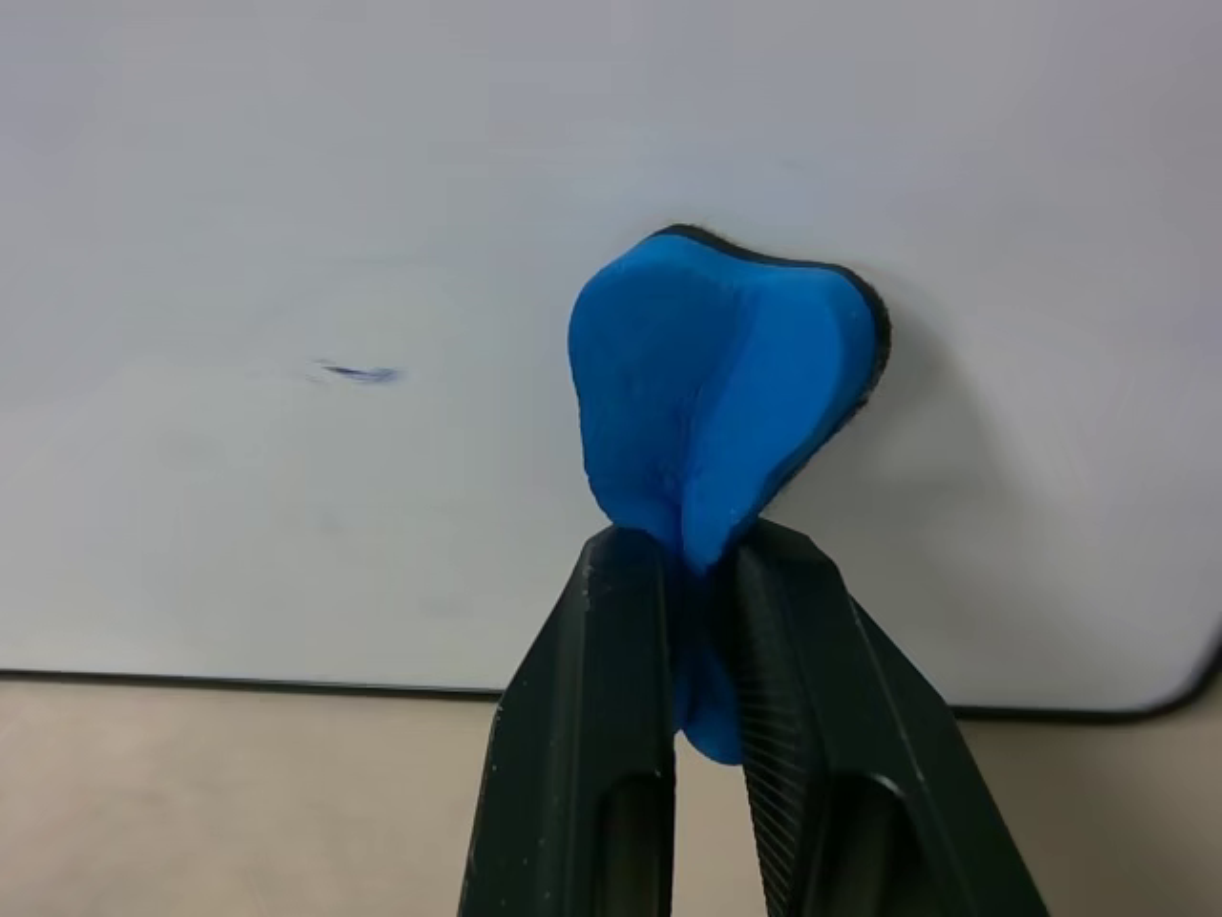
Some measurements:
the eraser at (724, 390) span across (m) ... 0.035
